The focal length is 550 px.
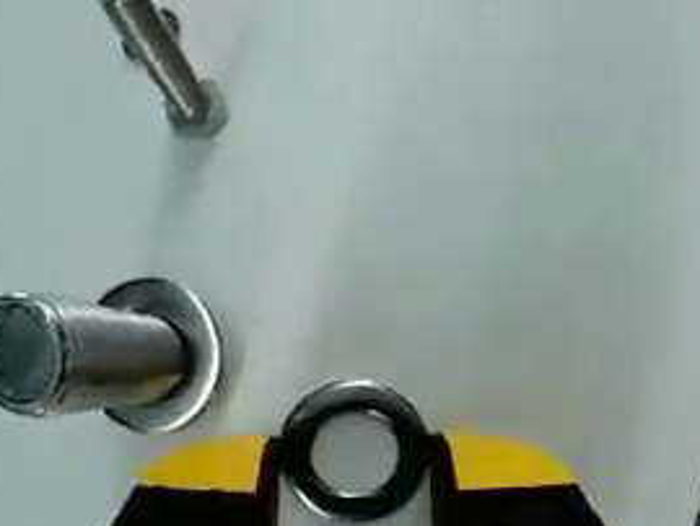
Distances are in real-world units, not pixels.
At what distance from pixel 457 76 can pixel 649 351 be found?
0.303ft

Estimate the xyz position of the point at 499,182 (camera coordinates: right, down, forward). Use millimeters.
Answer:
(39, -21, 139)

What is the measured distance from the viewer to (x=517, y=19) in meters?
0.15

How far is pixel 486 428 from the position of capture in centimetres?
12.9

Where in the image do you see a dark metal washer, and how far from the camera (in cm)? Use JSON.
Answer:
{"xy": [353, 405], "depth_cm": 12.7}

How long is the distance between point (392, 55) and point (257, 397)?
99 mm

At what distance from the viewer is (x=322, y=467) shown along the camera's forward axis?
0.13 metres

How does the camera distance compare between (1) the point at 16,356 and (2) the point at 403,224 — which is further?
(2) the point at 403,224

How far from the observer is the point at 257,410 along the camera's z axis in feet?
0.43

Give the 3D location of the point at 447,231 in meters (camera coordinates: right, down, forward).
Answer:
(0.025, -0.008, 0.137)

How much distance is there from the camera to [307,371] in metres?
0.13

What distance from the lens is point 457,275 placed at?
0.14 meters

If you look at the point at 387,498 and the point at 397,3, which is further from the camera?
the point at 397,3

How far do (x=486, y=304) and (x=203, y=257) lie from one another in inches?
2.85

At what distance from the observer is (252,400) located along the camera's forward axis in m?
0.13

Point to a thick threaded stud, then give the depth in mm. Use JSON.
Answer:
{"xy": [60, 351], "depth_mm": 70}

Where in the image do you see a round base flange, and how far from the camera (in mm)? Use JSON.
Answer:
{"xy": [200, 358], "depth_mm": 122}

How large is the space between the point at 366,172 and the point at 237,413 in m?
0.07

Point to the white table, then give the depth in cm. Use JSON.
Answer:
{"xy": [522, 161], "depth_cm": 14.0}

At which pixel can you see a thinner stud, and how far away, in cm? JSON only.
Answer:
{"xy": [151, 42], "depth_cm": 10.2}

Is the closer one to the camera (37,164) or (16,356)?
(16,356)

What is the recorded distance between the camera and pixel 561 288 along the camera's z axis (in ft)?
0.44
